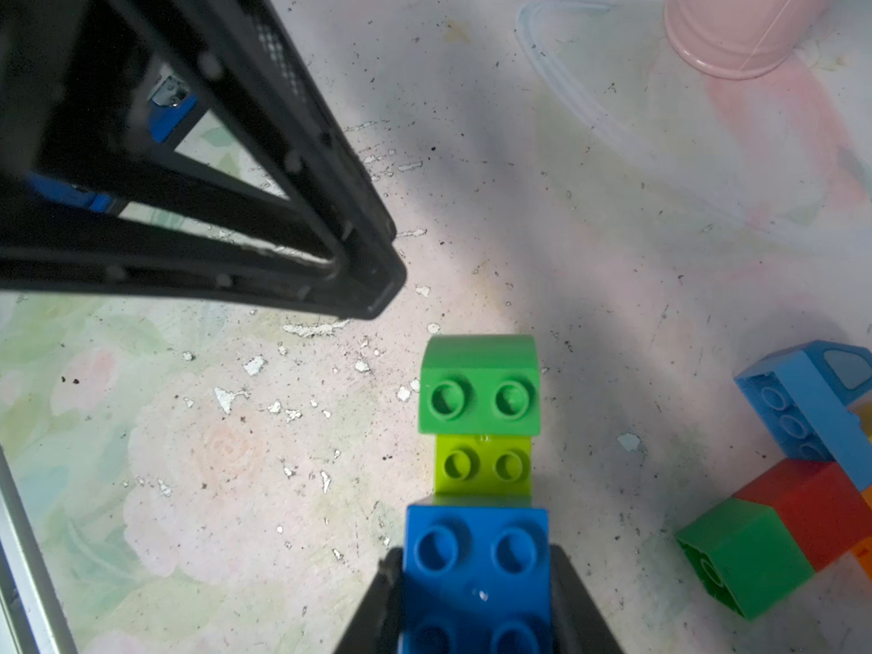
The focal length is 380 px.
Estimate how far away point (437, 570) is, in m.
0.08
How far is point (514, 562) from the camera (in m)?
0.08
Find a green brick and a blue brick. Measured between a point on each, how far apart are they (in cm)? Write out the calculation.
Green brick: at (749, 562), depth ~ 17.8 cm
Blue brick: at (477, 553), depth ~ 8.1 cm
Offset in the image plane ~ 14.0 cm
Depth offset = 17.8 - 8.1 = 9.7 cm
Distance = sqrt(offset in the image plane**2 + depth offset**2) = sqrt(14.0**2 + 9.7**2) = 17.0 cm
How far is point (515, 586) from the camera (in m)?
0.08
